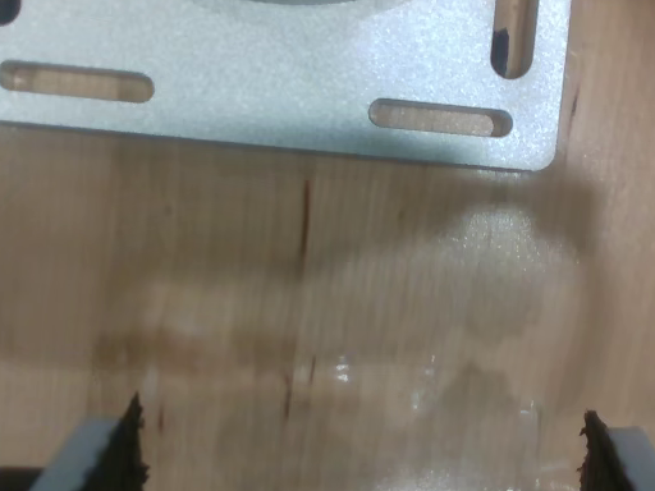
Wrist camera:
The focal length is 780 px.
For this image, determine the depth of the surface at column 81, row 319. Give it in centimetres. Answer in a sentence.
In camera coordinates, the surface at column 81, row 319 has a depth of 17.5 cm.
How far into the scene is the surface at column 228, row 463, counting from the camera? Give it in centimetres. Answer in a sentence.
From the viewpoint of this photo, the surface at column 228, row 463 is 17.9 cm away.
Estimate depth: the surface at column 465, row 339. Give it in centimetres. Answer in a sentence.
The camera is separated from the surface at column 465, row 339 by 17.9 cm.
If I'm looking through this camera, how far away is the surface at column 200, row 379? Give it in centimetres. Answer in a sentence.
The image puts the surface at column 200, row 379 at a depth of 17.7 cm.
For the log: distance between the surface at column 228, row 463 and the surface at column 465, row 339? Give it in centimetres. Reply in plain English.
Straight-line distance, the surface at column 228, row 463 to the surface at column 465, row 339: 6.1 cm.
